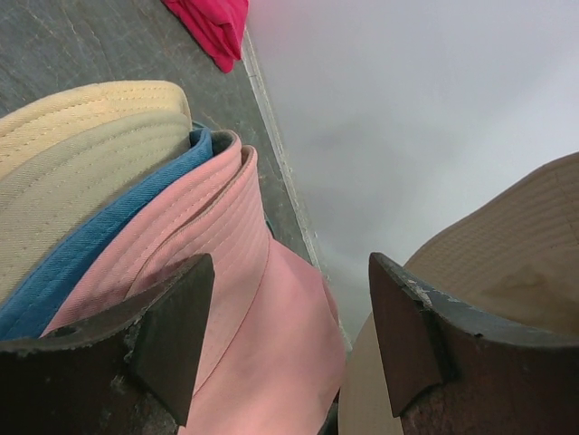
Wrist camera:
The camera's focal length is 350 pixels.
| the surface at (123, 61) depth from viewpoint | 41.6 cm |
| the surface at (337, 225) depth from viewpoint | 73.3 cm |
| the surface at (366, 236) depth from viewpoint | 71.8 cm |
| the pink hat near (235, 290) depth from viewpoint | 16.7 cm |
